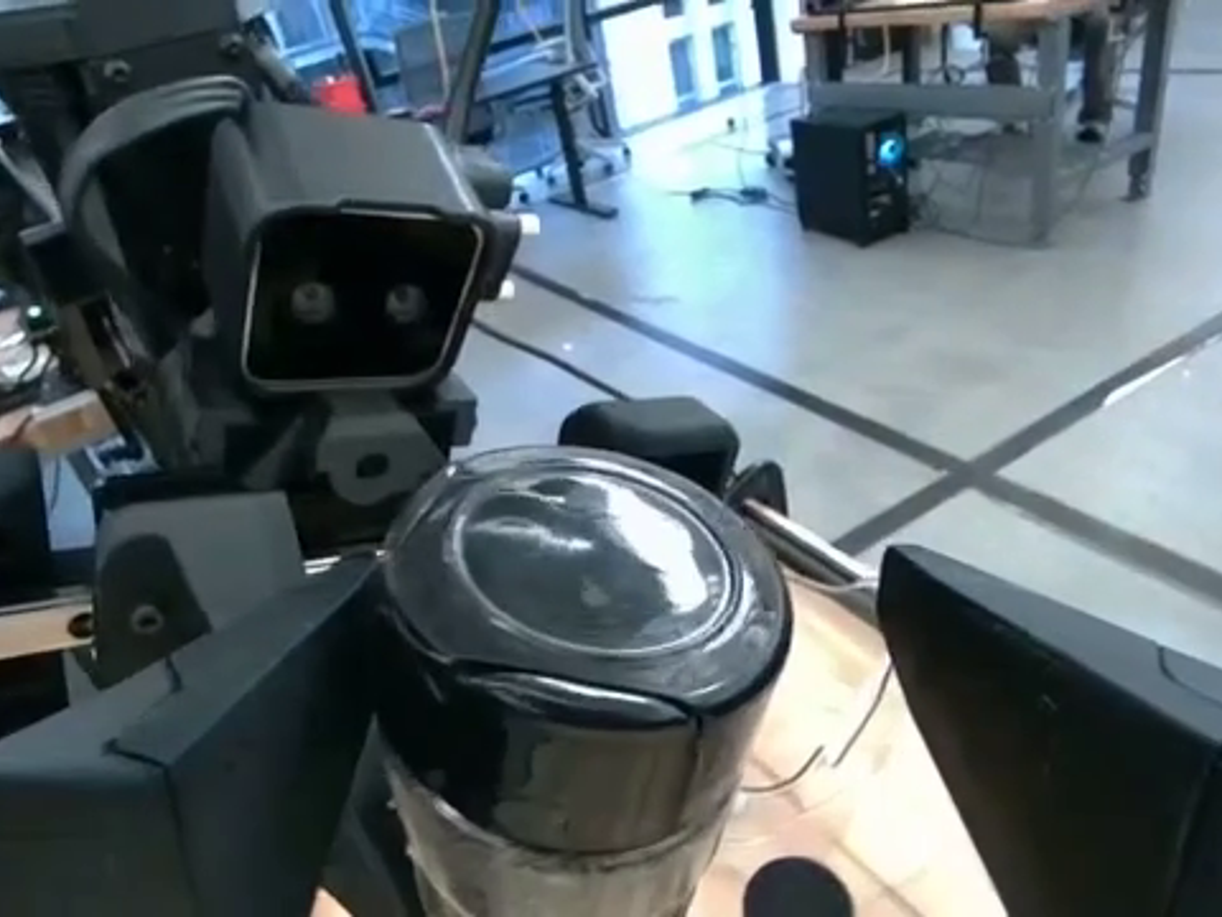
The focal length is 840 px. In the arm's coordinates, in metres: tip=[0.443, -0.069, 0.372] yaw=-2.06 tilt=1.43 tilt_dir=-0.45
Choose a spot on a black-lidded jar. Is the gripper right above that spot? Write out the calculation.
Black-lidded jar: pixel (589, 597)
Spot straight below the gripper: (657, 593)
Offset right in the picture: about -0.005 m
Offset up in the picture: about -0.020 m
Picture right, in the arm's axes = (cos(yaw), sin(yaw)) = (cos(-2.06), sin(-2.06)) = (-0.470, -0.883)
Picture up, in the arm's axes = (-sin(yaw), cos(yaw)) = (0.883, -0.470)
Move = offset right * picture right + offset up * picture up = -0.005 * (-0.470, -0.883) + (-0.020) * (0.883, -0.470) = (-0.015, 0.014) m
New position = tip + move = (0.443, -0.069) + (-0.015, 0.014) = (0.428, -0.055) m
Distance to move = sqrt((-0.015)^2 + 0.014^2) = 0.021 m
Lined up (within 0.02 m)? 0.021 >= 0.02, so no
